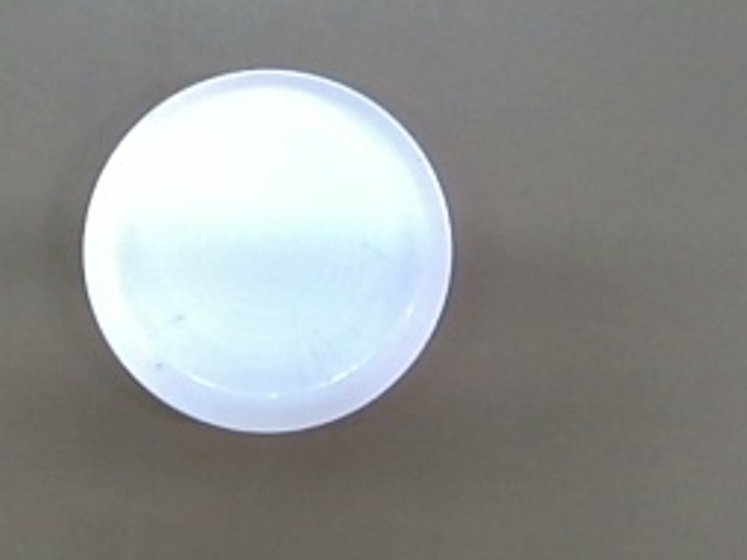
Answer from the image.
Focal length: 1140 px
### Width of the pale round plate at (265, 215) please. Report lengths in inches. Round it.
7 inches.

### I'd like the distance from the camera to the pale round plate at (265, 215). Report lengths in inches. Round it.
23 inches.

